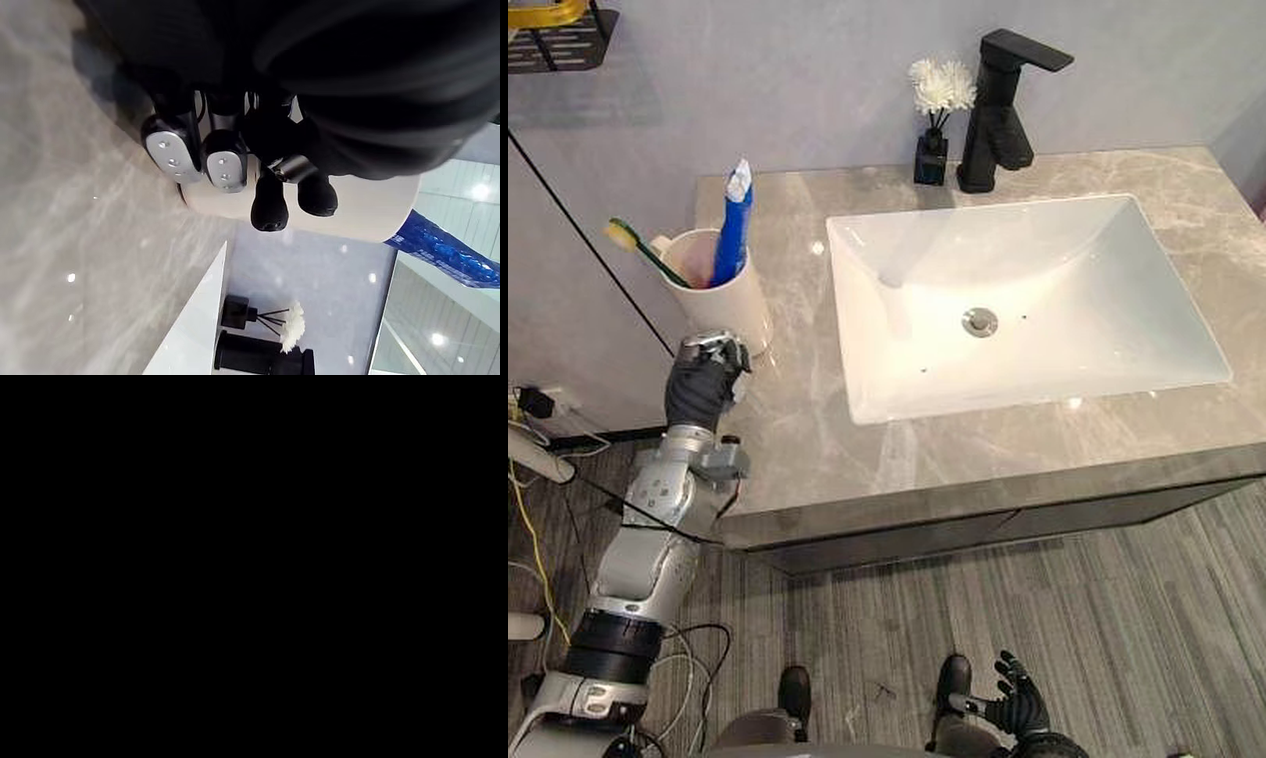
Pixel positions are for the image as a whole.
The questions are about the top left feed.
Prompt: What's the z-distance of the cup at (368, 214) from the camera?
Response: In this image, the depth of the cup at (368, 214) is roughly 15 cm.

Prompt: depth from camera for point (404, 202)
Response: The range from the camera to point (404, 202) is 15 cm.

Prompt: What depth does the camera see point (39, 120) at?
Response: Point (39, 120) sits 6 cm from the camera.

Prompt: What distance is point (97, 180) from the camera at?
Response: The distance from the camera to point (97, 180) is 8 cm.

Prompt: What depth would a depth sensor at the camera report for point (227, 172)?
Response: In camera coordinates, point (227, 172) has a depth of 10 cm.

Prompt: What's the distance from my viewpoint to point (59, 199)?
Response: Point (59, 199) lies at roughly 7 cm from the camera.

